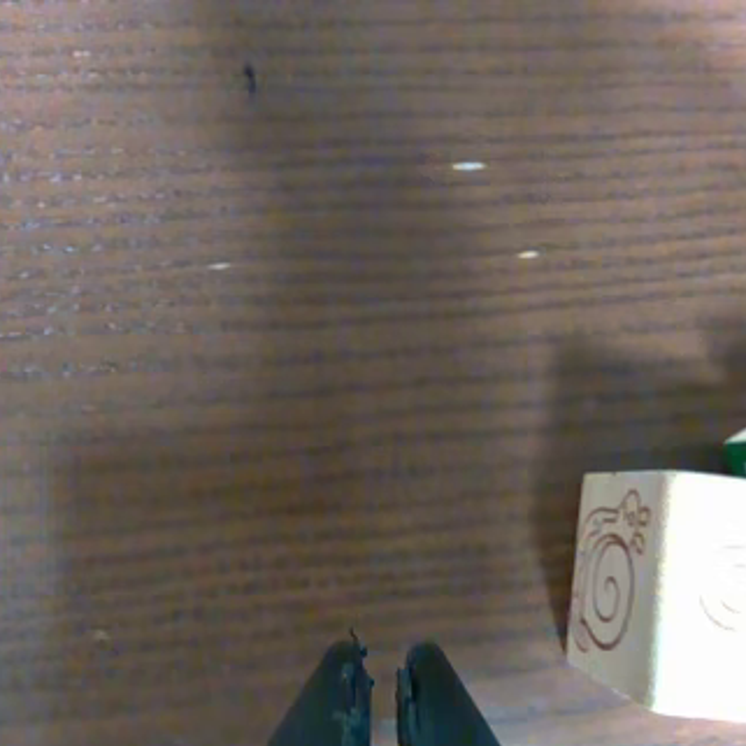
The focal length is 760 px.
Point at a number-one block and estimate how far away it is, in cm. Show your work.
Location: (721, 558)
Opposite edges: (712, 719), (735, 479)
Size in the image = √((735 − 712)² + (719 − 479)²) = 241 px
Actual size ≈ 3.0 cm
Depth = focal length × actual size / size in the image = 760 × 3.0 / 241 = 9.5 cm
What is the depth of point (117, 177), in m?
0.117
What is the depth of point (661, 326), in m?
0.128
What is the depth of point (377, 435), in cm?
11.9
